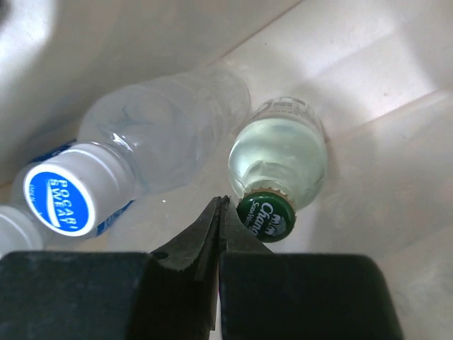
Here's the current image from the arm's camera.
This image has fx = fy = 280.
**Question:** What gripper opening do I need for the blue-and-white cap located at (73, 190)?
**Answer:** Looks like 3.7 centimeters.

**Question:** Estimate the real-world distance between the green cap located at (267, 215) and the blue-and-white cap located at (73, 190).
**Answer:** Just about 7.6 centimeters.

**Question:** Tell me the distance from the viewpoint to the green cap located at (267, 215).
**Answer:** The camera is 12.1 centimeters from the green cap located at (267, 215).

